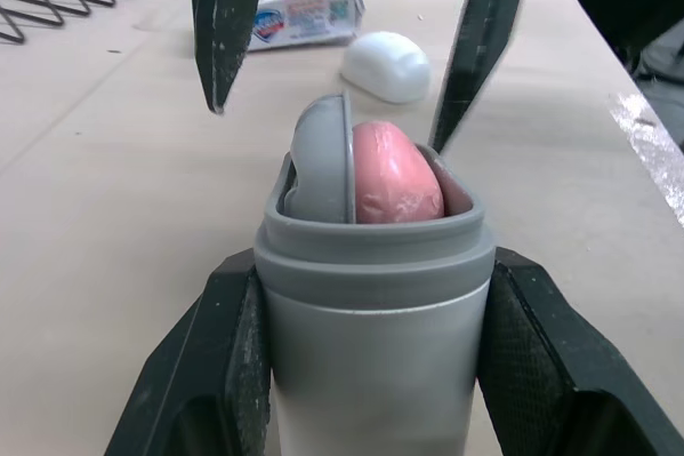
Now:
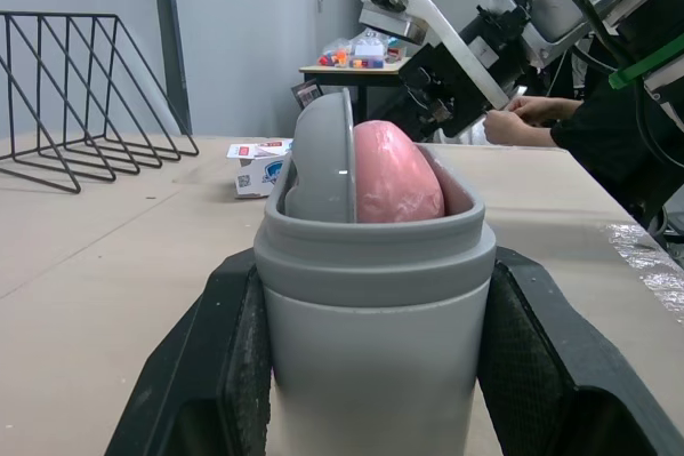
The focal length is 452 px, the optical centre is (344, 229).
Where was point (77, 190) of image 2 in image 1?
[19, 38]
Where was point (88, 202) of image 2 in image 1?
[39, 58]
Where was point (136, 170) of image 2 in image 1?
[85, 10]
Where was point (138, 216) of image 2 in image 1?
[106, 78]
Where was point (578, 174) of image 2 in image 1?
[584, 27]
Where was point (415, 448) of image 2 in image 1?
on the gripper
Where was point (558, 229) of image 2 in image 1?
[563, 100]
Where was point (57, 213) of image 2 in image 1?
[6, 72]
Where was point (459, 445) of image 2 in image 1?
on the gripper
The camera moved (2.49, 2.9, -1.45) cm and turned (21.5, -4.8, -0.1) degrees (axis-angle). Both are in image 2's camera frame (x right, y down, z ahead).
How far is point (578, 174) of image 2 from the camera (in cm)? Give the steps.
In image 1: (584, 27)
Lens distortion: small
With the camera's turn undone = (584, 27) rotated by (-21.5, 4.8, 0.1) degrees = (611, 204)
Disparity in x = 611 - 578 = 33 px
Pixels from centre = 611 - 344 = 267 px
Depth = (focal length · move right - pixels from centre · move ahead) / disparity = (452 · 2.49 - 267 · (-1.45)) / 33 = (1125.48 - (-387.15)) / 33 = 1512.63 / 33 = 45.8 cm
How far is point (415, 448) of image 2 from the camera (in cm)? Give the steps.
In image 1: it moves with the camera, so can't triangulate
Depth ≈ 8.0 cm
